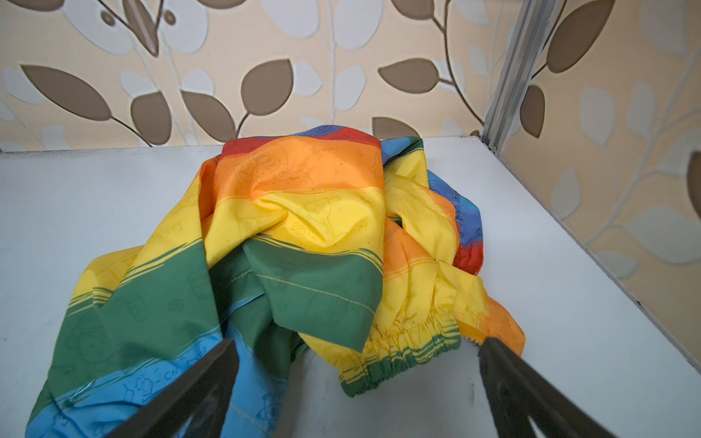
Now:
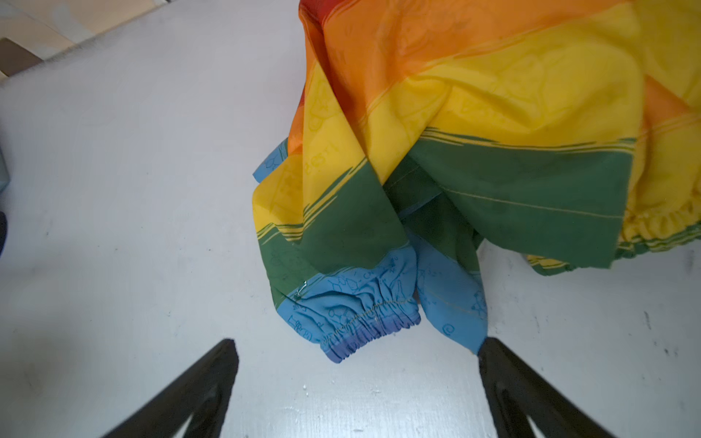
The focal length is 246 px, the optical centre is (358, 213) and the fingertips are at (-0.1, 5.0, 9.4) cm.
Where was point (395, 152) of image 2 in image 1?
[226, 239]
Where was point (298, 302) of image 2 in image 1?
[65, 411]
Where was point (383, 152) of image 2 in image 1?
[216, 236]
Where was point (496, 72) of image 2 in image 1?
[304, 203]
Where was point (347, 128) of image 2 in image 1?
[196, 215]
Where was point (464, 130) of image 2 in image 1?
[288, 240]
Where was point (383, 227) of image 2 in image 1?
[195, 304]
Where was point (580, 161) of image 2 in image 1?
[339, 260]
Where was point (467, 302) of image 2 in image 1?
[254, 406]
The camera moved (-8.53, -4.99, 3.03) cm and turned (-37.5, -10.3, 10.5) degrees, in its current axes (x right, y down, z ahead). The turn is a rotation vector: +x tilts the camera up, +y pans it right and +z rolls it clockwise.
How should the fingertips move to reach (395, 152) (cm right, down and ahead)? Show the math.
In image 1: (226, 239)
Lens distortion: small
Without the rotation = (226, 239) rotated by (37.5, 10.3, -10.5) degrees = (259, 91)
Shift in x = 259 - 395 = -136 px
Pixels from centre = 259 - 358 = -99 px
Depth = (focal length * move right - pixels from centre * move ahead) / shift = (246 * (-8.53) - (-99) * 3.03) / (-136) = (-2098.38 - (-299.97)) / (-136) = -1798.41 / (-136) = 13.2 cm
Right of the camera ~ 2.0 cm
Down from the camera ~ -3.1 cm
Offset = (right, down, depth) - fingertips = (2.0, -3.1, 13.2) - (-0.1, 5.0, 9.4) = (2.1, -8.1, 3.8) cm
Between the fingers? no
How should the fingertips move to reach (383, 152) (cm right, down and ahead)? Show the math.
In image 1: (216, 236)
Lens distortion: small
Without the rotation = (216, 236) rotated by (37.5, 10.3, -10.5) degrees = (248, 90)
Shift in x = 248 - 383 = -135 px
Pixels from centre = 248 - 358 = -110 px
Depth = (focal length * move right - pixels from centre * move ahead) / shift = (246 * (-8.53) - (-110) * 3.03) / (-135) = (-2098.38 - (-333.3)) / (-135) = -1765.08 / (-135) = 13.1 cm
Right of the camera ~ 1.3 cm
Down from the camera ~ -3.0 cm
Offset = (right, down, depth) - fingertips = (1.3, -3.0, 13.1) - (-0.1, 5.0, 9.4) = (1.4, -8.0, 3.7) cm
Between the fingers? no
